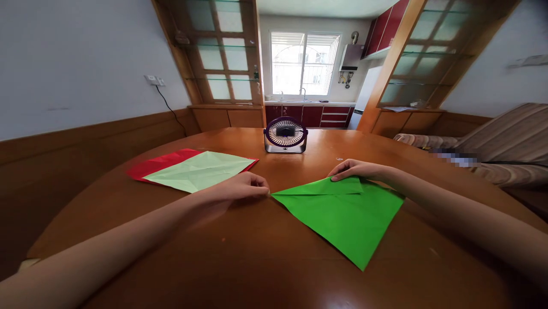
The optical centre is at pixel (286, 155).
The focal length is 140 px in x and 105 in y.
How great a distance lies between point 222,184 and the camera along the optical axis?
23.6cm

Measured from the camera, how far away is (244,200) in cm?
32.3

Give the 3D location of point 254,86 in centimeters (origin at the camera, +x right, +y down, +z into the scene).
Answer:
(-40.1, -113.4, 169.7)

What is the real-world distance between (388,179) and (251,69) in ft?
6.407

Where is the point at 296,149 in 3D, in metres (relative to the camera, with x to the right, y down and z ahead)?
(0.040, -0.032, 0.552)

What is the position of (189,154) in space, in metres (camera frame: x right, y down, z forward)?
(-0.354, -0.004, 0.498)

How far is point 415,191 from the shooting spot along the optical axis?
26.9cm

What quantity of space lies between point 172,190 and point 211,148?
29.3 centimetres

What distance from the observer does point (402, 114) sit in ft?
5.681

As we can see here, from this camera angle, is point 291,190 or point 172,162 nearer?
point 291,190

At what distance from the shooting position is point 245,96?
1.923 meters

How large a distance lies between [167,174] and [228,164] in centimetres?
16.1

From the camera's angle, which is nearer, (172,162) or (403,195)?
(403,195)

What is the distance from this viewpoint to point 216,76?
166.3cm

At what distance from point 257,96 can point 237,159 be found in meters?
1.661

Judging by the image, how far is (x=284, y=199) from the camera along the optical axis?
0.298m

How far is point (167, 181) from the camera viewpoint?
0.351m

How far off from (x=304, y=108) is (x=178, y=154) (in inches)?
111.25

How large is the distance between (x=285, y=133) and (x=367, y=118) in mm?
1833

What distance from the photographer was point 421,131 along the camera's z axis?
68.04 inches
